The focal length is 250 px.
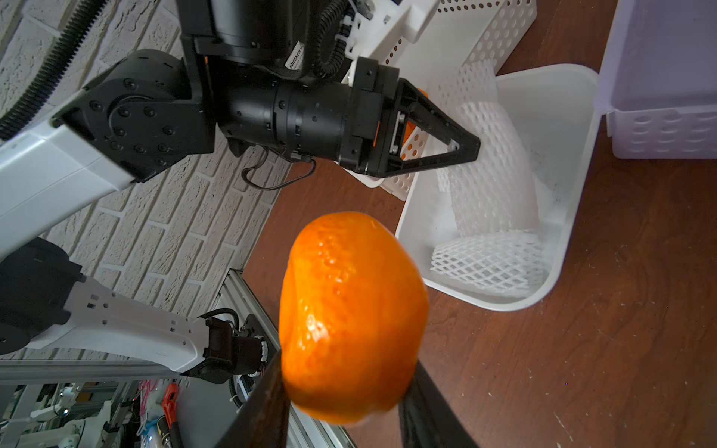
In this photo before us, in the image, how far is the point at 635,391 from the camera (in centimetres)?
19.7

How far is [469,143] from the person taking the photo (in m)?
0.205

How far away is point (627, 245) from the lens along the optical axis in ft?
0.732

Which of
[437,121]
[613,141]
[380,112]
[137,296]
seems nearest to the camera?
[380,112]

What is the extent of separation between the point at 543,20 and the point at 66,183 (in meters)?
0.542

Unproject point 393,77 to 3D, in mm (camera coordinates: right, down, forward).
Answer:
(33, -91, 173)

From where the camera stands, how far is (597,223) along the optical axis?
0.240m

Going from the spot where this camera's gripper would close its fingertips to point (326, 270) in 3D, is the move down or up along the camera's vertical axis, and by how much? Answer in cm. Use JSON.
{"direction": "up", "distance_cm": 3.6}

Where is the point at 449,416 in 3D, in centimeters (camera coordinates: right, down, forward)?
(2.6, 4.6, 6.3)

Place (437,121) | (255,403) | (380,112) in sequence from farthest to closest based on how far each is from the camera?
(437,121), (380,112), (255,403)

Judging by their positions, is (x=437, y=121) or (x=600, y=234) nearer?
(x=437, y=121)

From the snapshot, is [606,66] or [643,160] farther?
[643,160]

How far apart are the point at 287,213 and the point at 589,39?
57.7 centimetres

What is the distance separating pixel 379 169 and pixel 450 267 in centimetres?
14.6

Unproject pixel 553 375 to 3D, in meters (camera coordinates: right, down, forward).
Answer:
(0.190, 0.133, 0.229)

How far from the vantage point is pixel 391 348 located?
71mm

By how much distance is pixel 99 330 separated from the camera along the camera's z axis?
0.296m

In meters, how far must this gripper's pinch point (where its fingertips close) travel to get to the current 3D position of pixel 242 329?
0.564

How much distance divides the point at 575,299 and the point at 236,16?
1.121 ft

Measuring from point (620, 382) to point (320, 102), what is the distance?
0.312 metres

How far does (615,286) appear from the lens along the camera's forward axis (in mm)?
220

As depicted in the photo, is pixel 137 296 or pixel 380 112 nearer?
pixel 380 112

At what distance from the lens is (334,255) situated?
7.7cm

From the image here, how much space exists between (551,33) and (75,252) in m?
0.929

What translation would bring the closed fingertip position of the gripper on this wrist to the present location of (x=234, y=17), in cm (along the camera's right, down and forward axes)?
(-6.5, -15.9, 4.9)

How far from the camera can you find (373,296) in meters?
0.072

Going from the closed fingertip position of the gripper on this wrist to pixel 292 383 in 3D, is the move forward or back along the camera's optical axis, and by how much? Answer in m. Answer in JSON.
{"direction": "back", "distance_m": 0.023}
